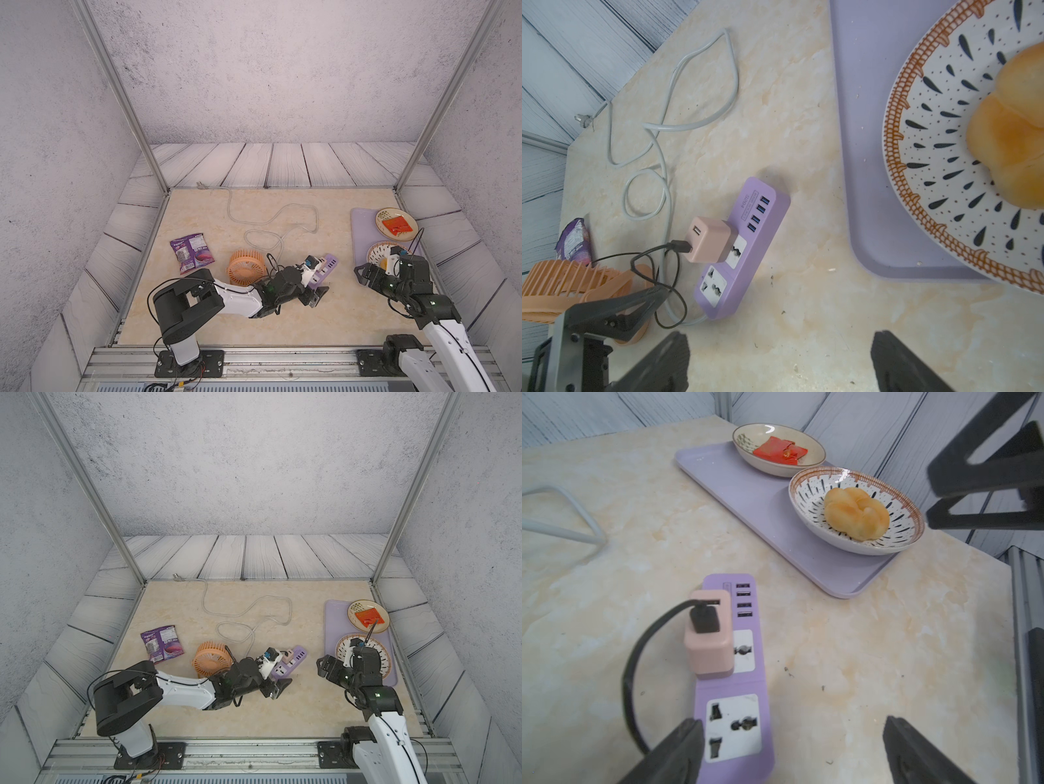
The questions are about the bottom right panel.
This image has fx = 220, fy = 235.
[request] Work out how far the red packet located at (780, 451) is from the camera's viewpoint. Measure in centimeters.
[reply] 41.6 centimeters
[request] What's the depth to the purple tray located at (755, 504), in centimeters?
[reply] 32.8 centimeters
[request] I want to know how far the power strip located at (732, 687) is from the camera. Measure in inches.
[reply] 5.6 inches
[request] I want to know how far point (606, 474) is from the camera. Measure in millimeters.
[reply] 313 millimeters
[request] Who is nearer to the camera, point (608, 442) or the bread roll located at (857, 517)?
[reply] the bread roll located at (857, 517)
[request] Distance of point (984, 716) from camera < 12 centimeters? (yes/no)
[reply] no
